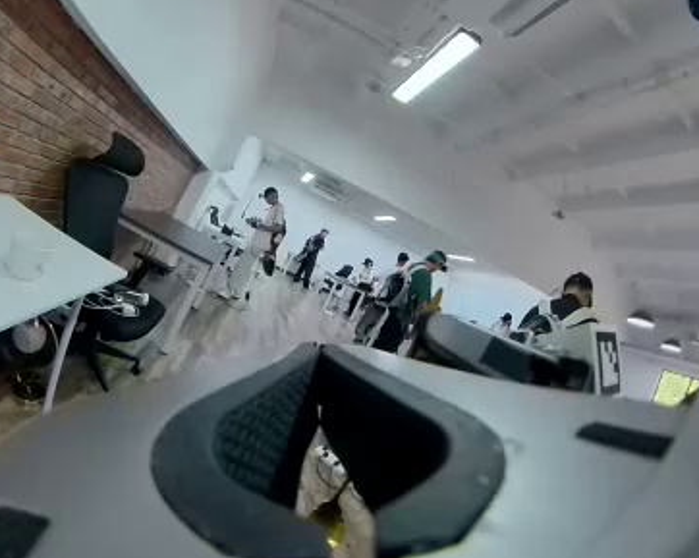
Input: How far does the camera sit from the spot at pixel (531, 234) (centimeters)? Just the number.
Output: 450
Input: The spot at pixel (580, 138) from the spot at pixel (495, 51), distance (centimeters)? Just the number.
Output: 161
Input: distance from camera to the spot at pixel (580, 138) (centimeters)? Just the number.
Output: 270
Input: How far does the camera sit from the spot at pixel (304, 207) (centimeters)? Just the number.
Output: 554
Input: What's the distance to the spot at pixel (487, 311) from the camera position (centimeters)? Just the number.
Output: 530
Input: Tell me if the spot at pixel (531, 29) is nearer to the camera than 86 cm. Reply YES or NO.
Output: NO
